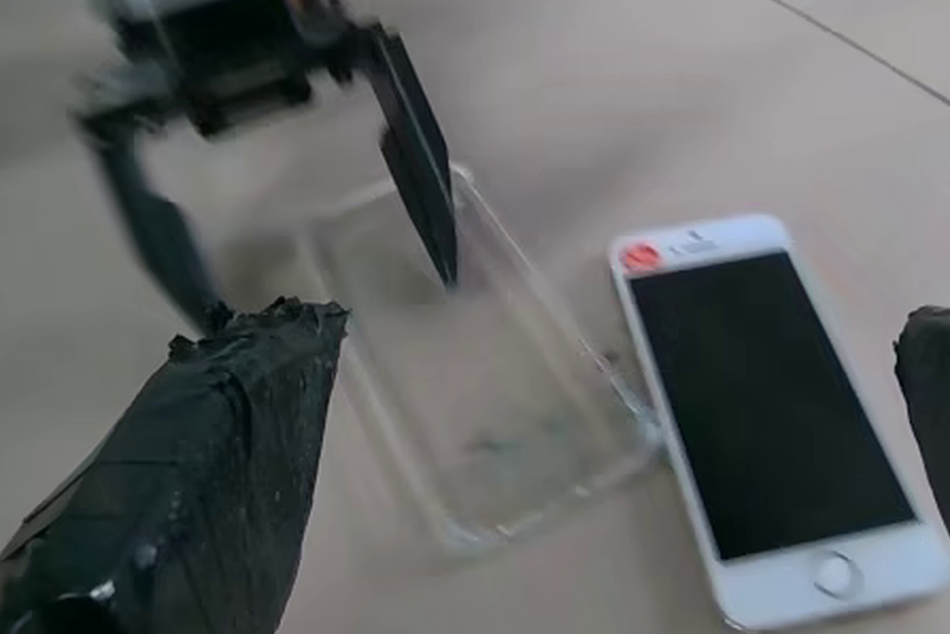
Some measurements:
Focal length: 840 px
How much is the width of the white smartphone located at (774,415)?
I'd say 5 cm.
